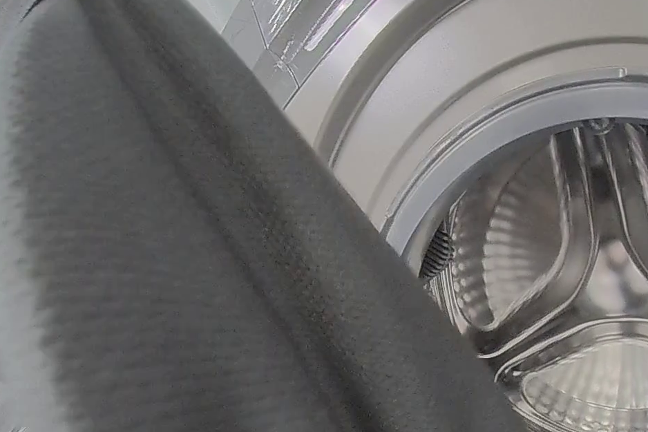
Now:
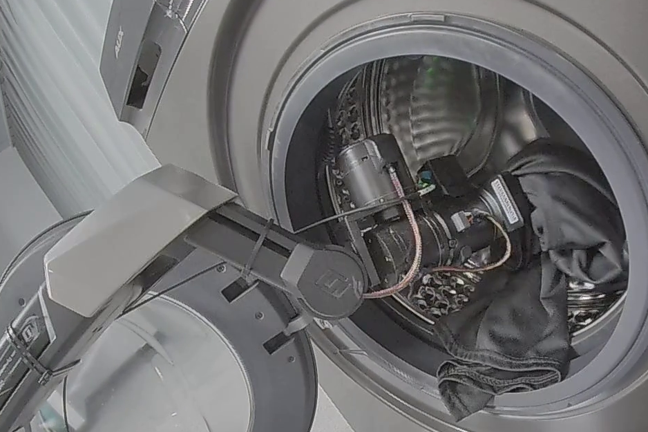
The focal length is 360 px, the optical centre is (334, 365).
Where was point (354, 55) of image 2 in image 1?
[541, 115]
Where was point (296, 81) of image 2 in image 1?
[444, 149]
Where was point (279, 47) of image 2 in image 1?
[421, 110]
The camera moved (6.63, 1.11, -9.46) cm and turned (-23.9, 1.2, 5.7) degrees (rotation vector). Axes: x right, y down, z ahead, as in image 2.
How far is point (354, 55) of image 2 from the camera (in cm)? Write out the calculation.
Same point in image 1: (541, 115)
Lens distortion: too large to triangulate
Depth by eye ≈ 16.6 cm
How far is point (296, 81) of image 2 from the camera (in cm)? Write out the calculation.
Same point in image 1: (444, 149)
Lens distortion: too large to triangulate
Depth by eye ≈ 20.3 cm
